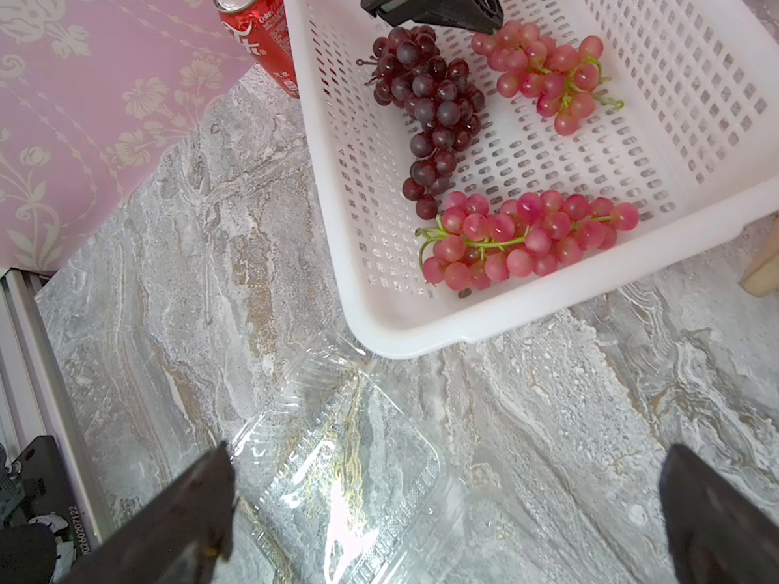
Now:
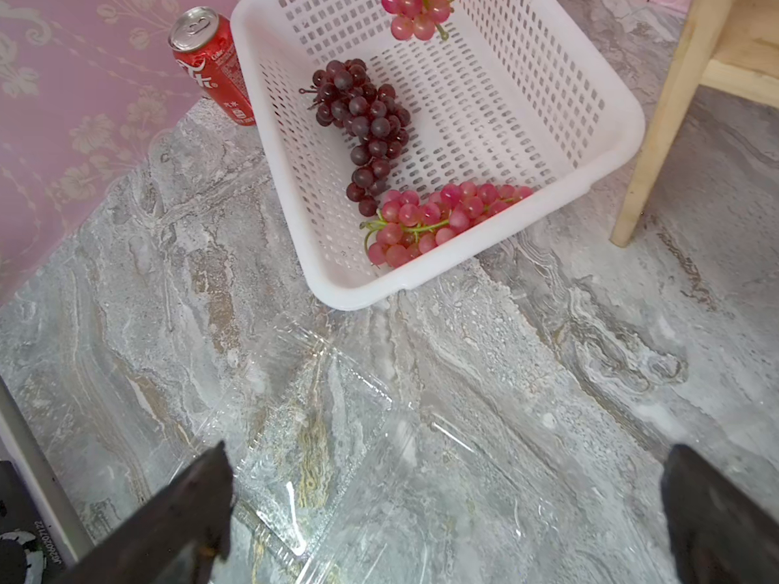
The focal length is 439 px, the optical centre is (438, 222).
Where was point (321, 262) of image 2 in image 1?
[363, 289]
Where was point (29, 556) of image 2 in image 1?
[60, 546]
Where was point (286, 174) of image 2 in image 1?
[329, 171]
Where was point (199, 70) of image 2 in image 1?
[245, 35]
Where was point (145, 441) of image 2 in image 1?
[175, 441]
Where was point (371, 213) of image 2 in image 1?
[429, 216]
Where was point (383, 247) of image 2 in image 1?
[441, 263]
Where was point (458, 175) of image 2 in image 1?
[538, 177]
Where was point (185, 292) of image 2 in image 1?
[225, 281]
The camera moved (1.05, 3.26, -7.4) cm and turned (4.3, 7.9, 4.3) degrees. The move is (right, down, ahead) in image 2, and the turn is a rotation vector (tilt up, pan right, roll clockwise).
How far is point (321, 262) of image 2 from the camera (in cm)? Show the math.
Match in image 1: (363, 289)
Lens distortion: small
Corrected for the turn = (363, 289) rotated by (-4.3, -7.9, -4.3) degrees = (304, 334)
Disparity in y = 334 - 262 = 72 px
Pixels from centre = 334 - 222 = 112 px
Depth = (focal length * move down - pixels from centre * move ahead) / disparity = (439 * 3.26 - 112 * (-7.4)) / 72 = (1431.14 - (-828.8)) / 72 = 2259.94 / 72 = 31.4 cm
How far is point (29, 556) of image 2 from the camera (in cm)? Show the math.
Match in image 1: (60, 546)
Lens distortion: small, but non-square pixels can throw off triangulation
Estimated depth ~ 36.5 cm
